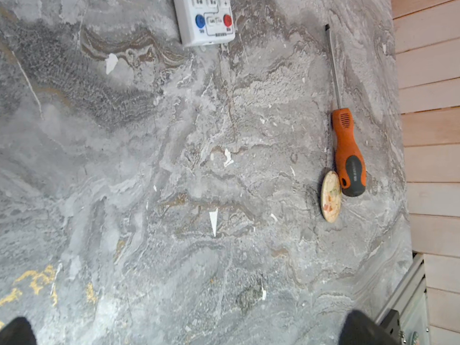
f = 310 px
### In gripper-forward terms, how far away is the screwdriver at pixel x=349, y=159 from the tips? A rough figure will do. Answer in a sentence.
Measured along the approach axis, the fingertips are short of the screwdriver at pixel x=349, y=159 by 27 centimeters.

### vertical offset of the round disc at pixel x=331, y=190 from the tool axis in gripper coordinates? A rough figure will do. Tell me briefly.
It's 11 centimeters down.

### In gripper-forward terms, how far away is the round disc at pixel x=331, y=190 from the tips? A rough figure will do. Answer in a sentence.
Measured along the approach axis, the fingertips are short of the round disc at pixel x=331, y=190 by 24 centimeters.

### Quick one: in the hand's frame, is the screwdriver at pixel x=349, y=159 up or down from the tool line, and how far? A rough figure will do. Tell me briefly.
It's 9 centimeters down in the gripper's frame.

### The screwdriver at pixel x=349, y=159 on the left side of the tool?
nope

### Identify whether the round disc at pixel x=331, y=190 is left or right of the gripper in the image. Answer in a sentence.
In the photo, the round disc at pixel x=331, y=190 is found to the right of the gripper.

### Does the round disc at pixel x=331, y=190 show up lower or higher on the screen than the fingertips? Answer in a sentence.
The round disc at pixel x=331, y=190 is higher in the shot.

